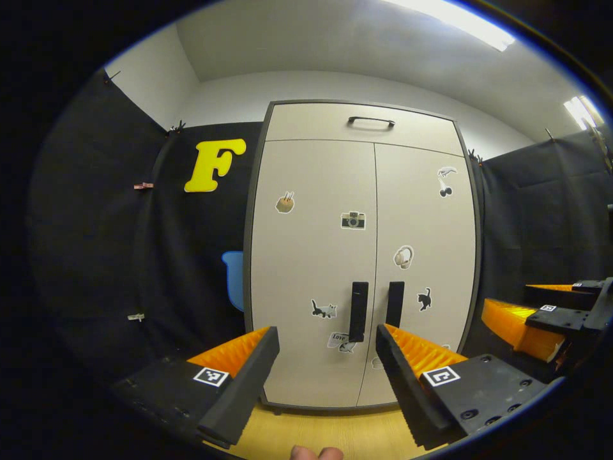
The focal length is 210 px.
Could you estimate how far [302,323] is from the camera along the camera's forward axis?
1.257 ft

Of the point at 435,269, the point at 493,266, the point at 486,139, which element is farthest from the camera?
the point at 486,139

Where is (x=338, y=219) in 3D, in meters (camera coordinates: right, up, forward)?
(0.063, 0.024, 0.403)

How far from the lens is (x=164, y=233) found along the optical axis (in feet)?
2.579

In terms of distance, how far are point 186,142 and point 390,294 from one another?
1173 millimetres

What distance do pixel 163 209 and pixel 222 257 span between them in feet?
1.316

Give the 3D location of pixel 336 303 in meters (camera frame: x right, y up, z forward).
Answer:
(0.058, -0.168, 0.381)

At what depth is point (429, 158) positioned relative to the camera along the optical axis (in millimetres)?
400

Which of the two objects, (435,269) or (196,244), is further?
(196,244)

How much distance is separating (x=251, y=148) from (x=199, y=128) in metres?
0.387

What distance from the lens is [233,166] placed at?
0.876m

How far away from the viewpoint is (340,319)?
0.377 metres

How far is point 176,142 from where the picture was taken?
33.80 inches

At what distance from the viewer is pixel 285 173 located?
42.7 centimetres

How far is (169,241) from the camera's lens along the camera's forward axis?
0.789 metres

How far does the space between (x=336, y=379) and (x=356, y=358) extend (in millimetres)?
91

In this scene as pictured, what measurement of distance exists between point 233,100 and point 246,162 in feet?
2.179

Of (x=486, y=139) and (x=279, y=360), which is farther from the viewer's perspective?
(x=486, y=139)

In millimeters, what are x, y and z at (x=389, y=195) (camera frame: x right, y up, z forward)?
(172, 84, 398)

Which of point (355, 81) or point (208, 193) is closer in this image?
point (208, 193)

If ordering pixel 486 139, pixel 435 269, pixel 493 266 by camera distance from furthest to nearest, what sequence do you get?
1. pixel 486 139
2. pixel 493 266
3. pixel 435 269

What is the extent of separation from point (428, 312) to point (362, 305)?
17.0 cm

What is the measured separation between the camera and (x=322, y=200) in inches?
16.18
